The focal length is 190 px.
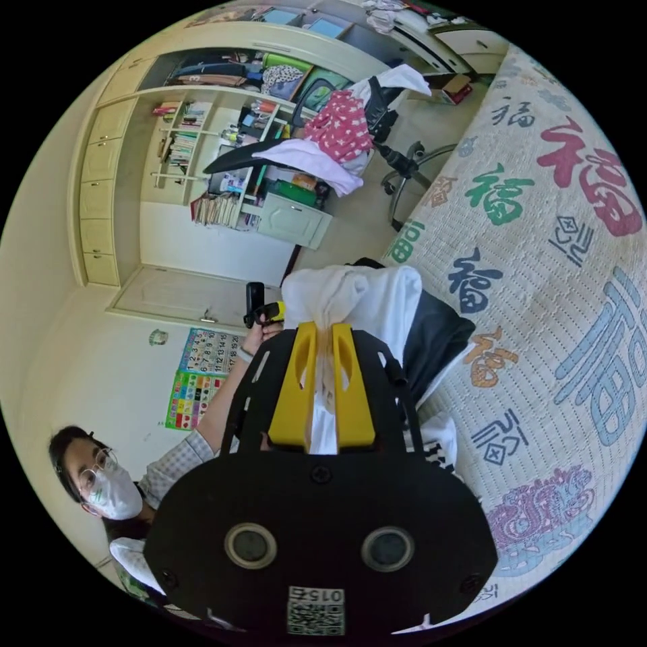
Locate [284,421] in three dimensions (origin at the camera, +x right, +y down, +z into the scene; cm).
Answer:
(-1.4, 3.4, 6.4)

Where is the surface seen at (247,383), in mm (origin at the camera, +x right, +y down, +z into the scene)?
(-33, 24, 78)

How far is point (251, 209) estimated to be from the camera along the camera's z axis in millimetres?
1462

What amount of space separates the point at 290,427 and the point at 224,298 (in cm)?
248.4

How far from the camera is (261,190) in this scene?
140.2 centimetres

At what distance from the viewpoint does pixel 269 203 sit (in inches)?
55.96

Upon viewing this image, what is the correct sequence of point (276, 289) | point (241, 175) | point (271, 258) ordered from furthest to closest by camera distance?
point (276, 289), point (271, 258), point (241, 175)

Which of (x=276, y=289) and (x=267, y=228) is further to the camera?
(x=276, y=289)

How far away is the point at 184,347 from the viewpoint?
1454mm

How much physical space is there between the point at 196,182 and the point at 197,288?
1285mm

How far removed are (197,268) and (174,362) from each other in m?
1.423

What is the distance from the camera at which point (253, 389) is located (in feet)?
0.246

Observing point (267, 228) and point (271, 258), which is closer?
point (267, 228)

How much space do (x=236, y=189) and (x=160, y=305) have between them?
4.854 ft

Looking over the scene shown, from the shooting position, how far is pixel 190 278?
6.985ft

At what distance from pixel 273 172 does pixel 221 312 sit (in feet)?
5.257

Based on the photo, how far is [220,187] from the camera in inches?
54.64

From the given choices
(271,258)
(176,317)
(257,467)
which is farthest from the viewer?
(271,258)

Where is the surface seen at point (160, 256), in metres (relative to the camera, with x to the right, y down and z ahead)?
(-2.137, -0.949, 1.826)

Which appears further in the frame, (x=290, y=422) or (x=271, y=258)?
(x=271, y=258)

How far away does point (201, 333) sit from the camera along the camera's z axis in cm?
164.7

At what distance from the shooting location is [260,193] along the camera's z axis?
1.415m

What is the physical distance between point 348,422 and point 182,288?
2647 millimetres
